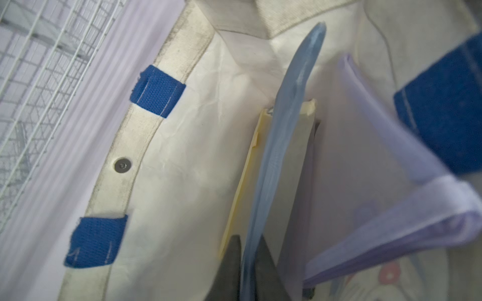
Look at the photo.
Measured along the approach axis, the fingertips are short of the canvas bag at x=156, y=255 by 5 cm.
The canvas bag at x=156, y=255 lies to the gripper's left.
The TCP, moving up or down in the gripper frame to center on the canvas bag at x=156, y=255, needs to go 9 cm down.
